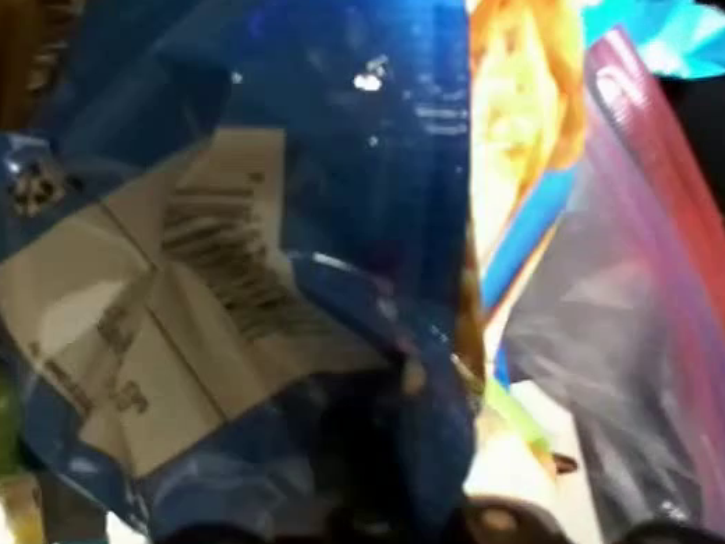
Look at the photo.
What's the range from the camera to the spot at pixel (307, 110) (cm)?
15.1
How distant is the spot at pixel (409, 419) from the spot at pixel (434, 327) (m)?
0.014
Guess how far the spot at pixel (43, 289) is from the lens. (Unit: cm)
16.2
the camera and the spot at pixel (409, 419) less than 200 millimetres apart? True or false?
True.
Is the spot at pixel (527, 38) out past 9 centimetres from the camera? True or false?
True.
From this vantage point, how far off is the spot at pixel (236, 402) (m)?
0.157
